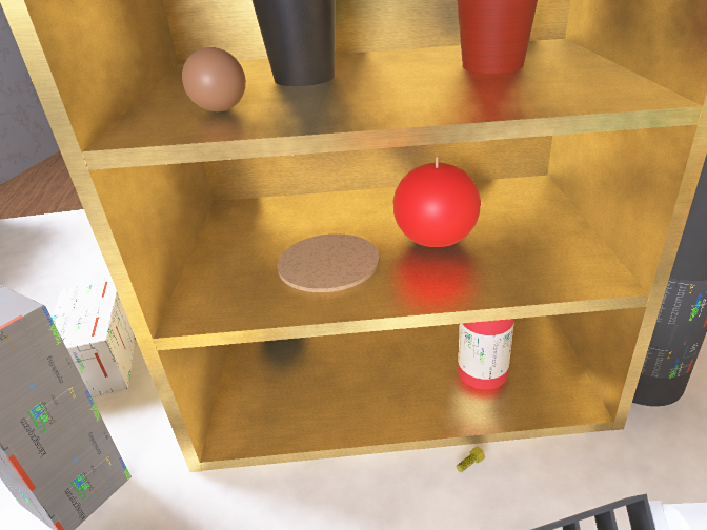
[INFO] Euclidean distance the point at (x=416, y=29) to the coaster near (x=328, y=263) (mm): 252
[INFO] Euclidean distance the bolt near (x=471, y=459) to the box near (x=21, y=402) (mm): 365
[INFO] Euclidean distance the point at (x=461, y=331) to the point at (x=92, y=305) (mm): 418
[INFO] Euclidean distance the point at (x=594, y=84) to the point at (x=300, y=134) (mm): 225
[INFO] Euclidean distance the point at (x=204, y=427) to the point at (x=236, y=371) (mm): 86
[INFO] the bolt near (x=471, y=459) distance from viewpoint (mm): 474
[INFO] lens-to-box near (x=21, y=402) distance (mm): 399
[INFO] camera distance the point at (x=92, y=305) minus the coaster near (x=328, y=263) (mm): 141
